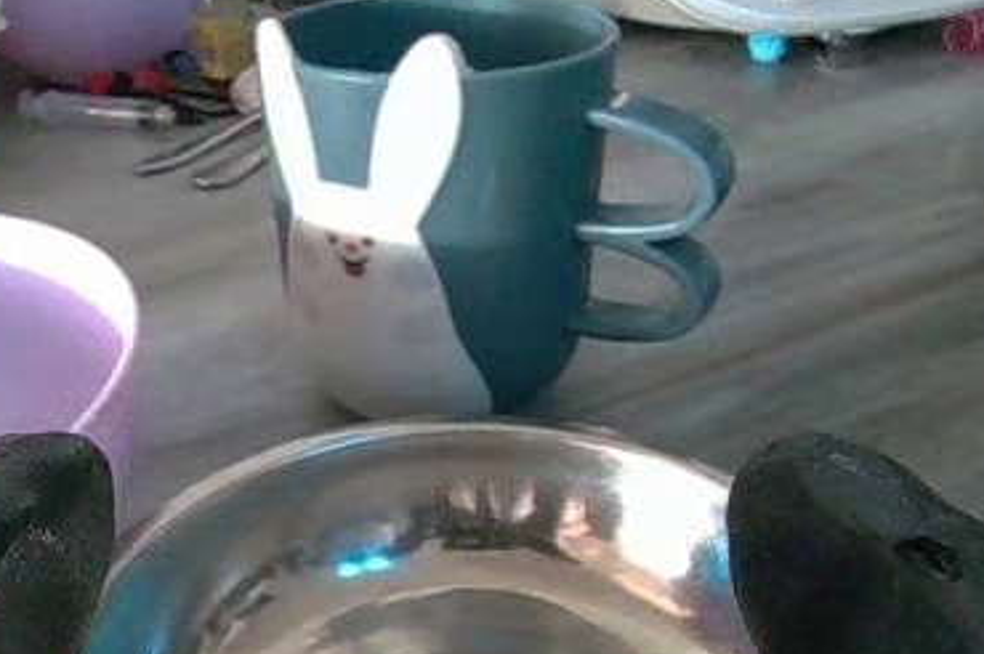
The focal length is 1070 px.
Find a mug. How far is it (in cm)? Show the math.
Position in the image: (437, 120)
Edges: (278, 220), (733, 171)
Span in the image = √((733 − 278)² + (220 − 171)²) = 458 px
Actual span ≈ 9.8 cm
Depth = focal length × actual span / span in the image = 1070 × 9.8 / 458 = 22.9 cm
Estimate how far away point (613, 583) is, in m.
0.20
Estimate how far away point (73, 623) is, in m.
0.09
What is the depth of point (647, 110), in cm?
22.2
